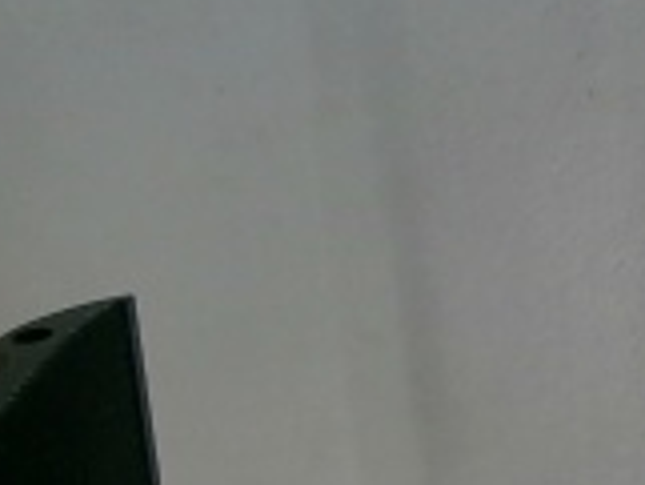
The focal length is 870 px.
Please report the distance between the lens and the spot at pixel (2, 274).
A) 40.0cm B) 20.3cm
B
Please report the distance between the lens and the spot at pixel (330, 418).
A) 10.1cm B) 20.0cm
B
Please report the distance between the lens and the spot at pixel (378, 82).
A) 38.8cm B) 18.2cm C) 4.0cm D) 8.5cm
B
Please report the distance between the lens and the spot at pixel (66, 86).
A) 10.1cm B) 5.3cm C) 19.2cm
C
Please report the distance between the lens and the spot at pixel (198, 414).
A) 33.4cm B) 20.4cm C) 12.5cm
B
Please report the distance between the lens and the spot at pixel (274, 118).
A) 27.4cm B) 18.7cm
B
